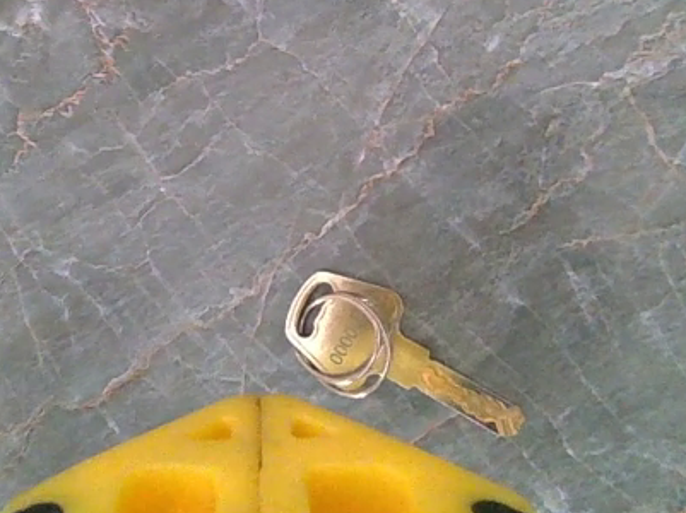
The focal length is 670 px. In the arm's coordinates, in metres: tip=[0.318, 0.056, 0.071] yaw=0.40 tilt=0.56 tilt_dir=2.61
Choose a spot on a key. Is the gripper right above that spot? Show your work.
Key: pixel (343, 329)
Spot straight below the gripper: (352, 337)
Gap right in the image: about -0.002 m
Gap up in the image: about 0.001 m
Image right, in the arm's axes = (cos(yaw), sin(yaw)) = (cos(0.40), sin(0.40)) = (0.921, 0.389)
Image up, in the arm's axes = (-sin(yaw), cos(yaw)) = (-0.389, 0.921)
Move = gap right * image right + gap up * image up = -0.002 * (0.921, 0.389) + 0.001 * (-0.389, 0.921) = (-0.002, 0.000) m
New position = tip + move = (0.318, 0.056) + (-0.002, 0.000) = (0.316, 0.056) m
Length of the move = sqrt((-0.002)^2 + 0.000^2) = 0.002 m
Lined up (within 0.02 m)? 0.002 < 0.02, so yes
